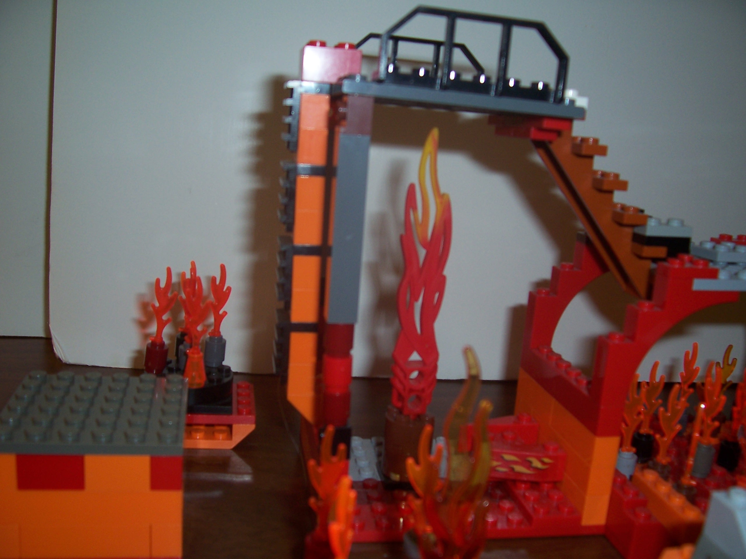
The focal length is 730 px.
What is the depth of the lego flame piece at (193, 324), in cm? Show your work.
Edges: (193, 260), (200, 388)
Physical size: about 4.5 cm
Size in the image = sqrt((200 - 193)^2 + (388 - 260)^2) = 128 px
Depth = focal length * physical size / size in the image = 730 * 4.5 / 128 = 25.7 cm
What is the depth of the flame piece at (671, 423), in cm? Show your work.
Edges: (680, 384), (656, 460)
Physical size: about 2.5 cm
Size in the image = sqrt((680 - 656)^2 + (460 - 384)^2) = 80 px
Depth = focal length * physical size / size in the image = 730 * 2.5 / 80 = 22.8 cm
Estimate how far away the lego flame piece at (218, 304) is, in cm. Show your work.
Edges: (222, 263), (218, 336)
Physical size: about 2.7 cm
Size in the image = sqrt((222 - 218)^2 + (336 - 263)^2) = 73 px
Depth = focal length * physical size / size in the image = 730 * 2.7 / 73 = 27.0 cm
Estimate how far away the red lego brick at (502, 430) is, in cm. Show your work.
Edges: (467, 424), (538, 431)
Physical size: about 2.4 cm
Size in the image = sqrt((538 - 467)^2 + (431 - 424)^2) = 71 px
Depth = focal length * physical size / size in the image = 730 * 2.4 / 71 = 24.7 cm
